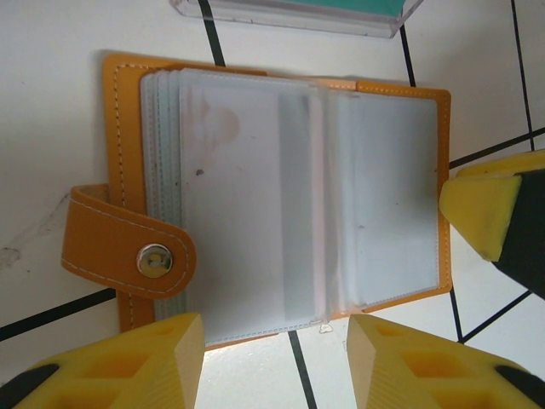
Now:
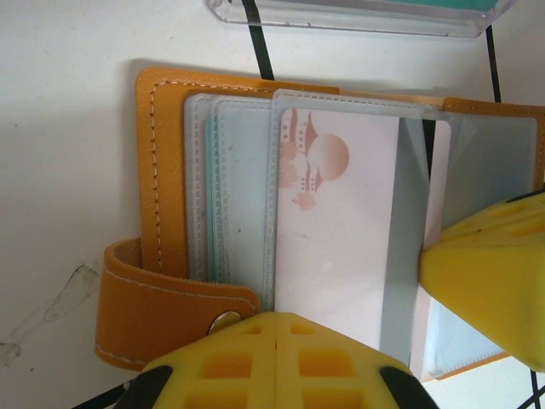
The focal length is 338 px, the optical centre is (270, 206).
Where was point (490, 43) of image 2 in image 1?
[404, 42]
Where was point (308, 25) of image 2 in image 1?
[251, 21]
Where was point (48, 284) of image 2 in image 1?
[43, 205]
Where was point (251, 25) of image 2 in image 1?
[205, 19]
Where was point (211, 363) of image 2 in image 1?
on the gripper
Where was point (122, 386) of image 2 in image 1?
[99, 293]
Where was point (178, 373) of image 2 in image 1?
on the gripper
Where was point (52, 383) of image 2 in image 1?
[44, 284]
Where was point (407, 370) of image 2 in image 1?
on the gripper
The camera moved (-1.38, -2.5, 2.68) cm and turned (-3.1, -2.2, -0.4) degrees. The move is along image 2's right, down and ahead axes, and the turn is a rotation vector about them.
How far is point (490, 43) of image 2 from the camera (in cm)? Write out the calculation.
Match in image 1: (404, 42)
Lens distortion: small
Corrected for the turn = (404, 42) rotated by (3.1, 2.2, 0.4) degrees = (425, 17)
Parallax in x = 425 - 490 = -65 px
Pixels from centre = 425 - 270 = 155 px
Depth = (focal length * move right - pixels from centre * move ahead) / parallax = (338 * (-1.38) - 155 * 2.68) / (-65) = (-466.44 - 415.4) / (-65) = -881.84 / (-65) = 13.6 cm
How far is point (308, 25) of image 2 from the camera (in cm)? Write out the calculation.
Match in image 1: (251, 21)
Lens distortion: small
Corrected for the turn = (251, 21) rotated by (3.1, 2.2, 0.4) degrees = (265, -3)
Parallax in x = 265 - 308 = -43 px
Pixels from centre = 265 - 270 = -5 px
Depth = (focal length * move right - pixels from centre * move ahead) / parallax = (338 * (-1.38) - (-5) * 2.68) / (-43) = (-466.44 - (-13.4)) / (-43) = -453.04 / (-43) = 10.5 cm
